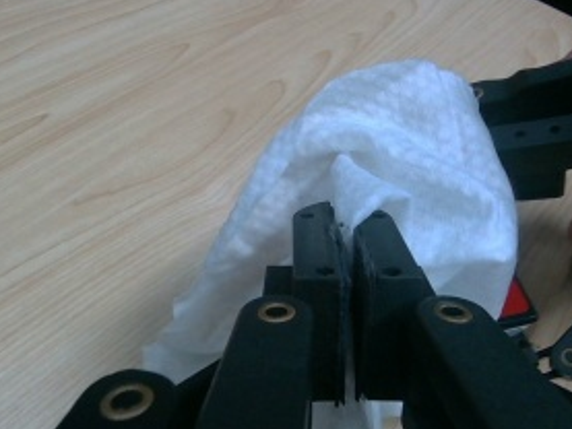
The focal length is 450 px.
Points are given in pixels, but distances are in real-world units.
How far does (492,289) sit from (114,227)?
15.8cm

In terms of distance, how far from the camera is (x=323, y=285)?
78 mm

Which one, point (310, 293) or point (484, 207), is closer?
point (310, 293)

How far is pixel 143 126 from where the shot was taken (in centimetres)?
23.9

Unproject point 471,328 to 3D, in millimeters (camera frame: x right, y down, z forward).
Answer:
(28, 17, 65)

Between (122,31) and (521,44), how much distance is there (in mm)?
293

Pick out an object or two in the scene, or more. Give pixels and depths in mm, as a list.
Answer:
- white wipe (407, 155): 106 mm

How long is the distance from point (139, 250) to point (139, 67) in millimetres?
128

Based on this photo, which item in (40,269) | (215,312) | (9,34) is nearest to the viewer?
(215,312)

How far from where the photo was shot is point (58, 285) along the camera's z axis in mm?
180

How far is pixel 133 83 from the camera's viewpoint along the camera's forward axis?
0.848 feet

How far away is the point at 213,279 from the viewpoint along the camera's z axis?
0.133 metres

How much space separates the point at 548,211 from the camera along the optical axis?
241mm

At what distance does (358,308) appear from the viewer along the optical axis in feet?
0.277

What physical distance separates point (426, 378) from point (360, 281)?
23mm

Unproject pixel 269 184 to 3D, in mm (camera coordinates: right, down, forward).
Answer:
(-4, -8, 122)

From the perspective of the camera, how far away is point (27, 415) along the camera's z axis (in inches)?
5.92

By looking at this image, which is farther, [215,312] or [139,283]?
[139,283]
